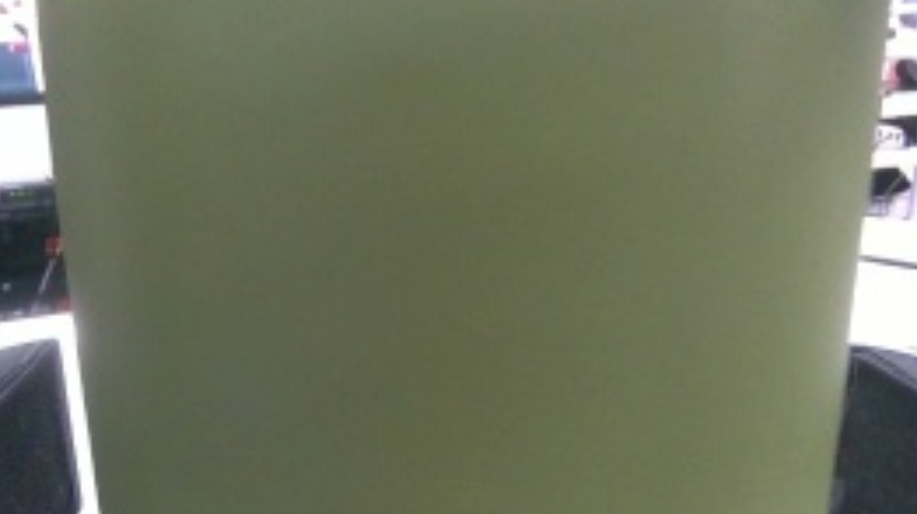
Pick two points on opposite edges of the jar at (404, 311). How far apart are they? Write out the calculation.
True span ≈ 4.8 cm
Endpoints: (75, 311), (848, 311)
Span in the image = 848 - 75 = 773 px
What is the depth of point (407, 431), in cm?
4.4
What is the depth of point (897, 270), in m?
0.448
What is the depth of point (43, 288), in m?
2.479
